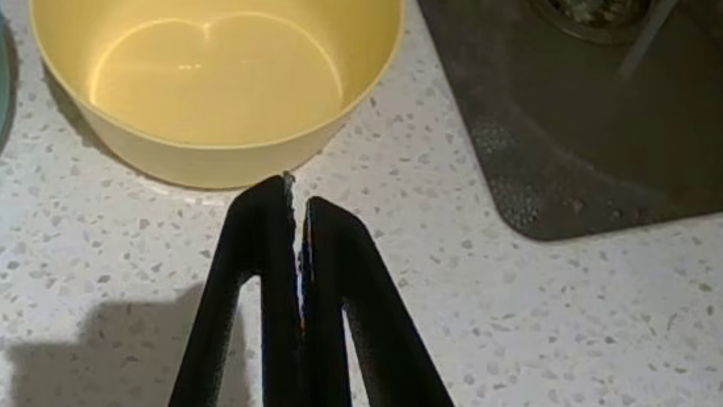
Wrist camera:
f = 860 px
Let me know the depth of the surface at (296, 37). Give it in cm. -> approx. 31.6 centimetres
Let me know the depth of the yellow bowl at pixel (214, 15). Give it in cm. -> approx. 31.4 centimetres
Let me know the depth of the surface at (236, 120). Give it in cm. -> approx. 29.4 centimetres
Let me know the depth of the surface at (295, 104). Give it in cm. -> approx. 30.1 centimetres
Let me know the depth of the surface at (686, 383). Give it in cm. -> approx. 28.1 centimetres
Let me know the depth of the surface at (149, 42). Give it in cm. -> approx. 30.3 centimetres
